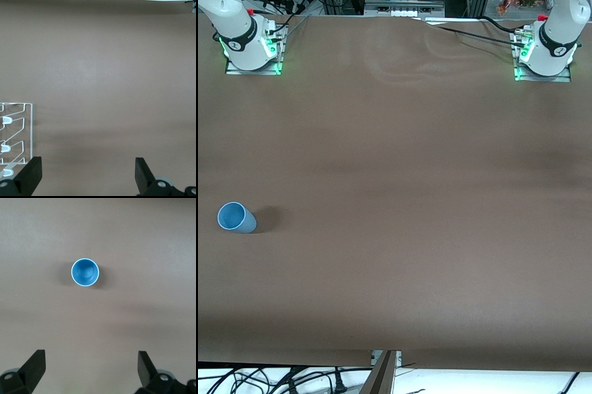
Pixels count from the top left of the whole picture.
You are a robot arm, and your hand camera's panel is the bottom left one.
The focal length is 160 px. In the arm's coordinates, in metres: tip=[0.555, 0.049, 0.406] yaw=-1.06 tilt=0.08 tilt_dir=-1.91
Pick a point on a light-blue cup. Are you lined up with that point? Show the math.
Light-blue cup: pixel (85, 272)
Where the gripper would land: (93, 293)
Gap right in the picture: about -0.026 m
Gap up in the picture: about 0.076 m
Picture right, in the arm's axes = (cos(yaw), sin(yaw)) = (cos(-1.06), sin(-1.06)) = (0.489, -0.872)
Picture up, in the arm's axes = (-sin(yaw), cos(yaw)) = (0.872, 0.489)
Move = gap right * picture right + gap up * picture up = -0.026 * (0.489, -0.872) + 0.076 * (0.872, 0.489) = (0.054, 0.060) m
Goal = tip + move = (0.555, 0.049) + (0.054, 0.060) = (0.609, 0.109) m
Length of the move = sqrt(0.054^2 + 0.060^2) = 0.081 m
Lined up (within 0.02 m)? 0.081 >= 0.02, so no
